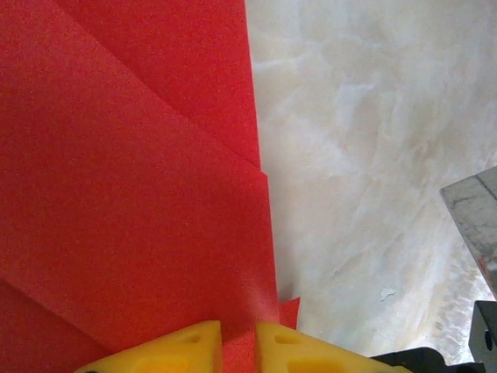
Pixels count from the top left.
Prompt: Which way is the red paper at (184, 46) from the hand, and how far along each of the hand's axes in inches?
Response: 0.4 inches to the left, then 2.8 inches up, then 0.2 inches forward

